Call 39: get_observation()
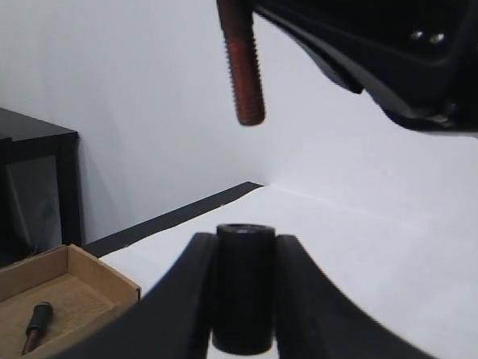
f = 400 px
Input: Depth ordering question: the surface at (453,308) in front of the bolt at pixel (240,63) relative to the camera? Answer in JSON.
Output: {"answer": false}
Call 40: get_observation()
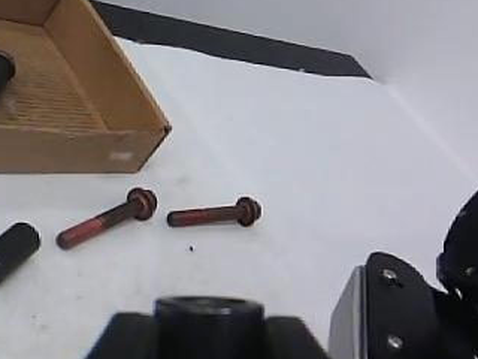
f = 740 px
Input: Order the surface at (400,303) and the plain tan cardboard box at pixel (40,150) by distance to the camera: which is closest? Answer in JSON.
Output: {"answer": "surface at (400,303)"}
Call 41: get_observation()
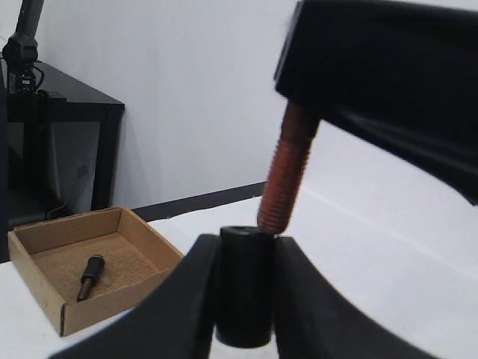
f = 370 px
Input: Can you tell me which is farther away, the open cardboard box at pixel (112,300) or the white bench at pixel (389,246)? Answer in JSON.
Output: {"answer": "white bench"}
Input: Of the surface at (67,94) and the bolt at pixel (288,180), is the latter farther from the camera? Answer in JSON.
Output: {"answer": false}
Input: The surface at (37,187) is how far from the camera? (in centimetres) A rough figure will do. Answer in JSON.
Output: {"answer_cm": 205}
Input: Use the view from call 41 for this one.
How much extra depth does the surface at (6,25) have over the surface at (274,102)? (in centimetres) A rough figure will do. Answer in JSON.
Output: {"answer_cm": 130}
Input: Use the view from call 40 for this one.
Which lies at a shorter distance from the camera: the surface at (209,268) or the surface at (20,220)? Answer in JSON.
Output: {"answer": "surface at (20,220)"}
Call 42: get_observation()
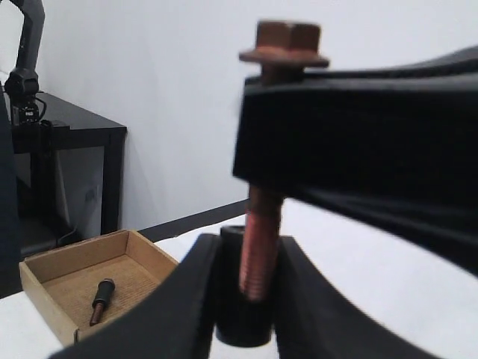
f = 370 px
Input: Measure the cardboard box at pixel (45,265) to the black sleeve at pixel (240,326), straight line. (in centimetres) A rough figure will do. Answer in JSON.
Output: {"answer_cm": 46}
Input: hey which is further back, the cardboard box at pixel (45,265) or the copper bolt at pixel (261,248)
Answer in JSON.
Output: {"answer": "cardboard box"}
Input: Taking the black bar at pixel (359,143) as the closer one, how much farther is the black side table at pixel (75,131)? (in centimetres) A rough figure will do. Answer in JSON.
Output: {"answer_cm": 122}
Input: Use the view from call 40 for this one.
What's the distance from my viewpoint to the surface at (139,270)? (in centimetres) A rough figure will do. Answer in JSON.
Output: {"answer_cm": 41}
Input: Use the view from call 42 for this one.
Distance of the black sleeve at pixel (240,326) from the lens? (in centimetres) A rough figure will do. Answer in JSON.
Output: {"answer_cm": 10}
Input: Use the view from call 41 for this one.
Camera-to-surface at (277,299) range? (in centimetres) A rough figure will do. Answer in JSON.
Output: {"answer_cm": 10}
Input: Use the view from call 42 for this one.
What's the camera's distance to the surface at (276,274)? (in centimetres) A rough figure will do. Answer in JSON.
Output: {"answer_cm": 10}
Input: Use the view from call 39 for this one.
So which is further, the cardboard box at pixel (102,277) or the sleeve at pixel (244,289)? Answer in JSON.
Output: {"answer": "cardboard box"}
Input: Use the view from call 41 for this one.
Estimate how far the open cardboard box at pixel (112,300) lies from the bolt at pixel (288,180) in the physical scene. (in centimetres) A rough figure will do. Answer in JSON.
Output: {"answer_cm": 36}
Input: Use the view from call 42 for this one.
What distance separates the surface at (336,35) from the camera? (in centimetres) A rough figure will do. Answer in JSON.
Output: {"answer_cm": 79}
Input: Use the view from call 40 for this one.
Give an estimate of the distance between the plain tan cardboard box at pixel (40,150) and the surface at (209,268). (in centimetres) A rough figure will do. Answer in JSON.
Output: {"answer_cm": 12}
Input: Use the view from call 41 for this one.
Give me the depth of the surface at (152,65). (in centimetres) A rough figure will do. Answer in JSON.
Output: {"answer_cm": 126}
